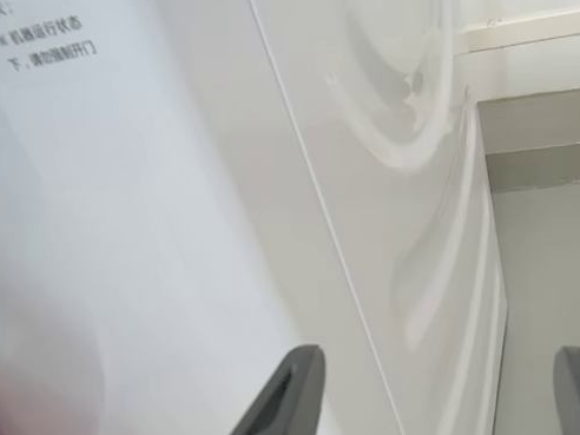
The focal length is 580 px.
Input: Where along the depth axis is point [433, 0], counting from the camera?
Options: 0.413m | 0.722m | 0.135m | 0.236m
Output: 0.413m
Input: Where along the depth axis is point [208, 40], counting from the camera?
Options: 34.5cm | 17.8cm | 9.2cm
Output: 17.8cm
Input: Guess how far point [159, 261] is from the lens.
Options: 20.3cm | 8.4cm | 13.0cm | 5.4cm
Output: 20.3cm
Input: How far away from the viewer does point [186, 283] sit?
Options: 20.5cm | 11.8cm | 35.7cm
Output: 20.5cm
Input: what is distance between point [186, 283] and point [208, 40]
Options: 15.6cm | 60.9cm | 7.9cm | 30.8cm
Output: 7.9cm
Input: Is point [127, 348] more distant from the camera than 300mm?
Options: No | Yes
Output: No
